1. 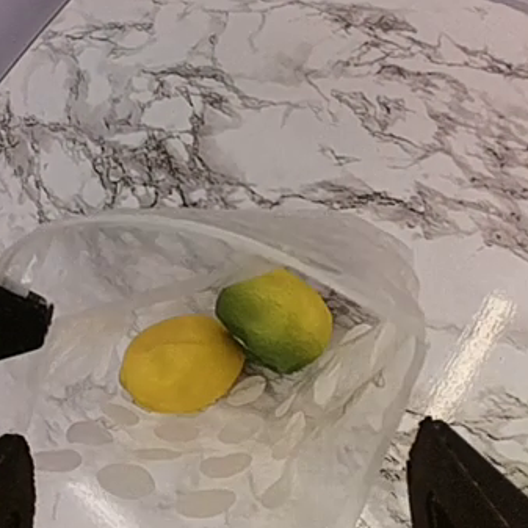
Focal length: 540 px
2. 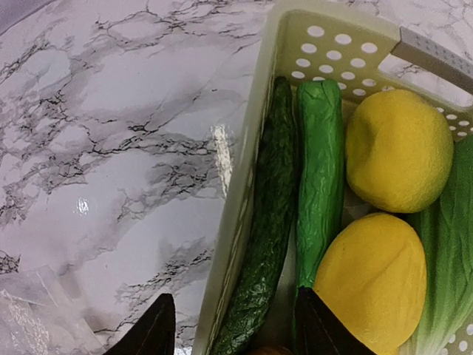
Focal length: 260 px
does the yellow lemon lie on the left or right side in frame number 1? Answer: Left
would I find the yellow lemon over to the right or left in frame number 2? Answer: Right
